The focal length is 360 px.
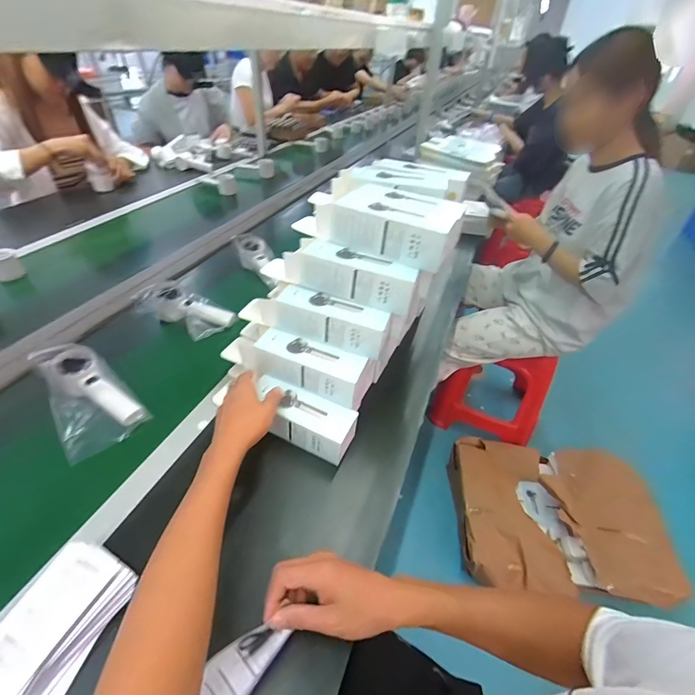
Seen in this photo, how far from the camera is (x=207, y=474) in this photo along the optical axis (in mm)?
362

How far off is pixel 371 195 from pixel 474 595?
50.6 centimetres

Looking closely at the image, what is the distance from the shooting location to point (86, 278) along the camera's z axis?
1.41 meters

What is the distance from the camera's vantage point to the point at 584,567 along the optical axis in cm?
105.5

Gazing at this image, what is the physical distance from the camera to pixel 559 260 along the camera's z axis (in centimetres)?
99.5

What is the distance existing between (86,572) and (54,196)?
1.58 metres

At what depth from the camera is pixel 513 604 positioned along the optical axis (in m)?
0.36

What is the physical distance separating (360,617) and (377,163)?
2.360 ft

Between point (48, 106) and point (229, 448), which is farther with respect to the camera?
point (48, 106)

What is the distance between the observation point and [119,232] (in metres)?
1.49

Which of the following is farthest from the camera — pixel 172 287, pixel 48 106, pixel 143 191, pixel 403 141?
pixel 403 141

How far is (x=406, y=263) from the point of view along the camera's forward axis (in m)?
0.50

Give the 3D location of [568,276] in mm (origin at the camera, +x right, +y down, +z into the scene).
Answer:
(601, -194, 983)

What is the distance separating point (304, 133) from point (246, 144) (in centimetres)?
67.4

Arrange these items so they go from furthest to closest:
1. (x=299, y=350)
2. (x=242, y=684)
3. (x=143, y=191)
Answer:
(x=143, y=191), (x=299, y=350), (x=242, y=684)

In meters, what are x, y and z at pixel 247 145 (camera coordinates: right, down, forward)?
(-0.502, -1.012, 1.813)

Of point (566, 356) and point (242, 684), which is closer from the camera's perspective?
point (242, 684)

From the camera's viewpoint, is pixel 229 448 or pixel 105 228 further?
pixel 105 228

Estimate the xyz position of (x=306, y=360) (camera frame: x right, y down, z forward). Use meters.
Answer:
(-0.059, 0.018, 0.520)

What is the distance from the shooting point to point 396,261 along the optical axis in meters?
0.51

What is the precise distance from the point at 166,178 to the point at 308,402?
155.3 cm

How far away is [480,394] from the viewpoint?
1.73 m

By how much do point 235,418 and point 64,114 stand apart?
5.043ft
